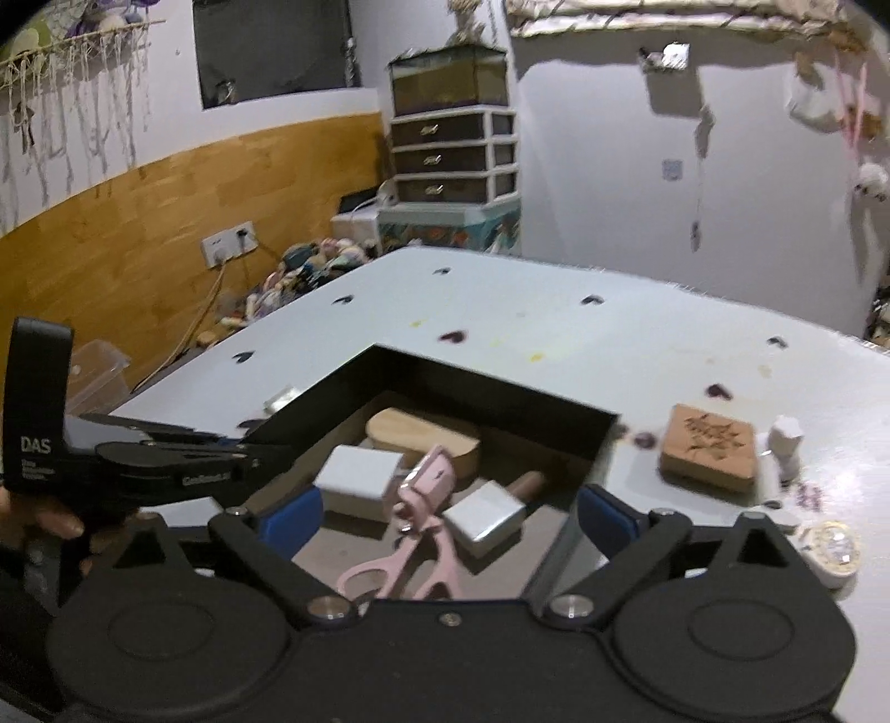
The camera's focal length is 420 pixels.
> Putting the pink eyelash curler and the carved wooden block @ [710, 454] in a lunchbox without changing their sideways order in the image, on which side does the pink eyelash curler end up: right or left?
Left
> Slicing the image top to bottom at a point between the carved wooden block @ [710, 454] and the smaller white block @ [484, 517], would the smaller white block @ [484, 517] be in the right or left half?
Left
